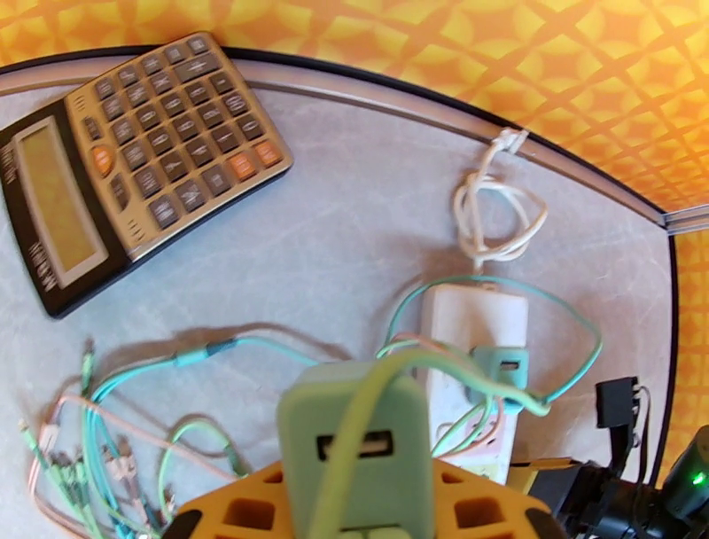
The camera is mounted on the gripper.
[INFO] the surface at (59,187) depth (from camera) (meters): 0.160
[INFO] the plug at (393,416) depth (from camera) (meters): 0.055
[INFO] the surface at (549,445) depth (from camera) (meters): 0.319
[INFO] the surface at (661,368) depth (from camera) (meters): 0.439
